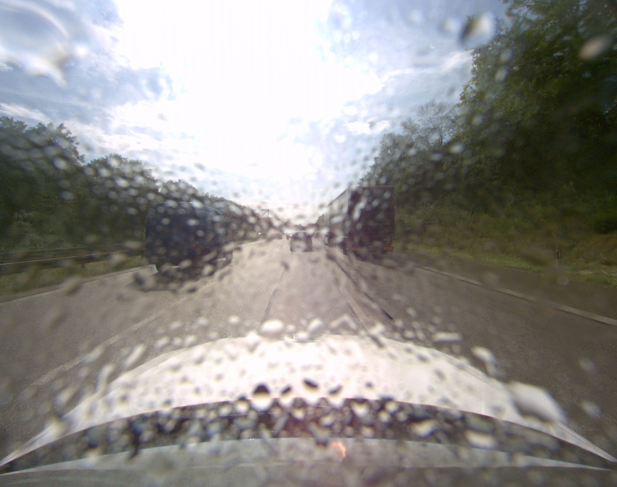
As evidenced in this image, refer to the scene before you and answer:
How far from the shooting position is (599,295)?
649 centimetres

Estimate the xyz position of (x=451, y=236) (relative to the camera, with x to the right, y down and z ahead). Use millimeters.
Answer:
(10843, -560, 21806)

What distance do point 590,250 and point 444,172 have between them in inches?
665

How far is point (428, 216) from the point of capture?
2685 cm

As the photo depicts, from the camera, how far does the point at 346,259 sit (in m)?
15.2

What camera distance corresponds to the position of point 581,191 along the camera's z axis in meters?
15.5

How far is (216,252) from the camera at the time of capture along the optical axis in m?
11.9

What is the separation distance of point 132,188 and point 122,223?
30.2 feet

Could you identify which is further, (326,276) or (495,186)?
(495,186)

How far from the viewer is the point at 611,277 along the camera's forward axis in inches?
377

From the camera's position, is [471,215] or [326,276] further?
[471,215]

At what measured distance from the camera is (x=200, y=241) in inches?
393

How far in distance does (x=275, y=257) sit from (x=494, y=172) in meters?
19.5

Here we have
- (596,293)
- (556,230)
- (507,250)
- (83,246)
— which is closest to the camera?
(596,293)

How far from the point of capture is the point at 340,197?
61.6ft

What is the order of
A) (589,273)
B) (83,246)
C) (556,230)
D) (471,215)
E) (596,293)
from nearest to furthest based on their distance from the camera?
(596,293) < (589,273) < (556,230) < (471,215) < (83,246)

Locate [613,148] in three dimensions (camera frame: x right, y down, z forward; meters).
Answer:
(16.30, -5.06, 15.46)

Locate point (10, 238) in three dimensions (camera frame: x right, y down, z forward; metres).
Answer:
(-34.06, -0.57, 30.30)

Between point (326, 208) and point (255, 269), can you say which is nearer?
point (255, 269)

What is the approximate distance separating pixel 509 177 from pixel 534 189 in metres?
2.48

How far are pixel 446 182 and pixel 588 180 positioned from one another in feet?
40.9

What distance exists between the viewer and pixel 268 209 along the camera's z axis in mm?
78573

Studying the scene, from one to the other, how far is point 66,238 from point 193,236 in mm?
40580
